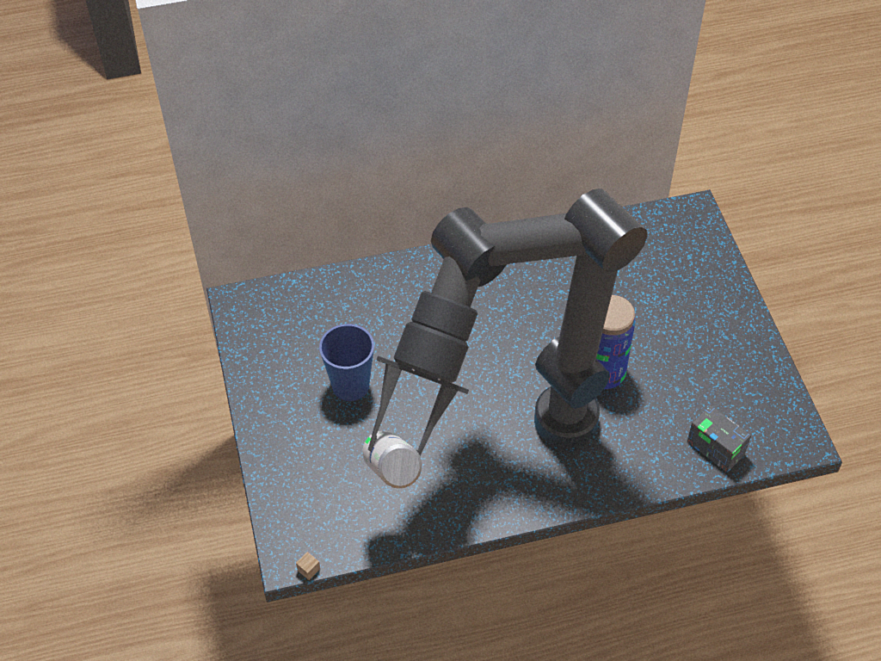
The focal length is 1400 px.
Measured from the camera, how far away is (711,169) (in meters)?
3.154

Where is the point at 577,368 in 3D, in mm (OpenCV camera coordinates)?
(177, 50, 1809)

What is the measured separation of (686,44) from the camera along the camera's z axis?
2.163m

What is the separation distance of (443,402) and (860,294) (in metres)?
1.525

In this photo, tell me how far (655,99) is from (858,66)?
130.7 cm

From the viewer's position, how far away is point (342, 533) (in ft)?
6.095

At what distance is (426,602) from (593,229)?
3.683 ft

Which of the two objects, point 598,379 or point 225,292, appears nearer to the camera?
point 598,379

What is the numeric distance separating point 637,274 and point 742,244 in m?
0.985

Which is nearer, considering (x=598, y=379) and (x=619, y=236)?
(x=619, y=236)

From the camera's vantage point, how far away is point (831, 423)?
275.7cm

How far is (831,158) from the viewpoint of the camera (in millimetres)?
3172

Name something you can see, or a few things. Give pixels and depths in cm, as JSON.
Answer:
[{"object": "can", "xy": [393, 460], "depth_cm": 164.4}, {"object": "box", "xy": [718, 438], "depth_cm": 188.2}]

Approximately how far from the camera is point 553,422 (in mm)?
1917

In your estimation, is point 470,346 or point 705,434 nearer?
point 705,434

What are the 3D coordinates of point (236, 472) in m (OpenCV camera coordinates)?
(-0.394, 0.275, 2.698)

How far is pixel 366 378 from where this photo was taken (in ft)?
6.393

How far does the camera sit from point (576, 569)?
2.574 meters
